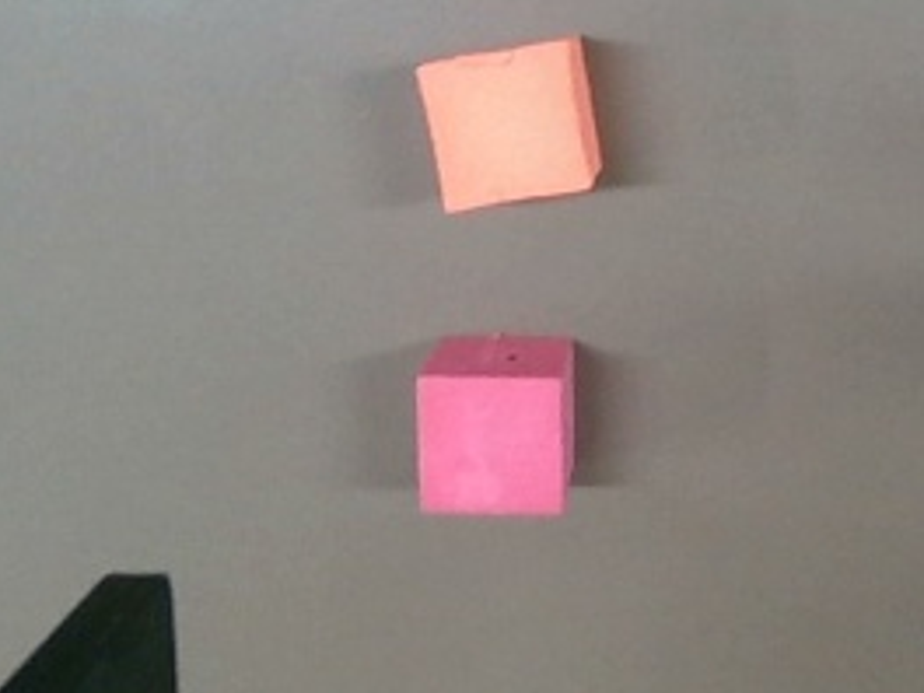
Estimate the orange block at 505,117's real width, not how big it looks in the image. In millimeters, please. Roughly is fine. 64 millimeters
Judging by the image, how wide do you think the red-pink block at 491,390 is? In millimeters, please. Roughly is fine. 63 millimeters
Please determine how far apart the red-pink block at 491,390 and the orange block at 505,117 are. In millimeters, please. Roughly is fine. 112 millimeters
